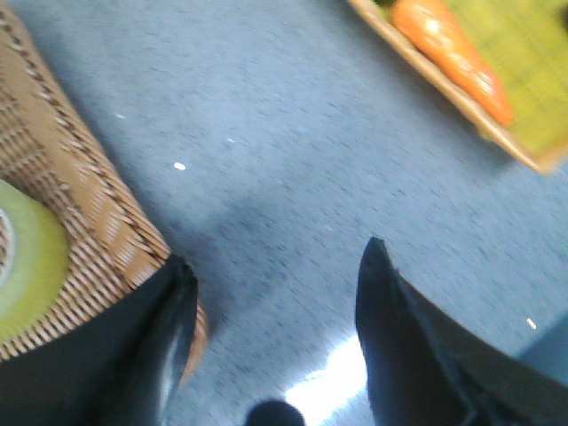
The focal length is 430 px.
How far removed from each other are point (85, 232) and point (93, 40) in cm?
17.9

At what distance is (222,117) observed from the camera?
37.2cm

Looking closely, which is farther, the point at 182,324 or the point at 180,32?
the point at 180,32

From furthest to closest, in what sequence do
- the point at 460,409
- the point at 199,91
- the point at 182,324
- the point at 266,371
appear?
1. the point at 199,91
2. the point at 266,371
3. the point at 182,324
4. the point at 460,409

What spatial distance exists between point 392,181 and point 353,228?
0.052 m

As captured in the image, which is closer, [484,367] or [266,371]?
[484,367]

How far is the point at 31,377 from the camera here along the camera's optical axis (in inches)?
2.52

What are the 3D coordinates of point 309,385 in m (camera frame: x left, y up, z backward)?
(-0.017, -0.137, -0.312)

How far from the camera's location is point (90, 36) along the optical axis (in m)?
0.391

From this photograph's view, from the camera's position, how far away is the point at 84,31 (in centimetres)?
39.3

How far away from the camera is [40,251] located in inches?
10.75

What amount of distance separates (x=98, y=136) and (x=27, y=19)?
138 millimetres

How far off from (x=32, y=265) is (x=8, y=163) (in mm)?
112

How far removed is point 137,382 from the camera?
3.17 inches

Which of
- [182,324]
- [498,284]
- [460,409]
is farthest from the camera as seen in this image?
[498,284]

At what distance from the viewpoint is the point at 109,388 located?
7.0 cm

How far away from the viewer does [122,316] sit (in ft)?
0.274

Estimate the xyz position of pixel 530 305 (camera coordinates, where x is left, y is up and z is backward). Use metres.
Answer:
(-0.186, -0.085, -0.332)

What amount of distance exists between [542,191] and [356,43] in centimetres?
20.2

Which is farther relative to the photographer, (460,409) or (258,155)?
(258,155)

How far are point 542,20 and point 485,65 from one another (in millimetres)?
101

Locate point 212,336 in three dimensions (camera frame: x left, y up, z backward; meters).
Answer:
(0.053, -0.105, -0.319)

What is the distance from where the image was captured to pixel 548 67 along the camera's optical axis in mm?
385
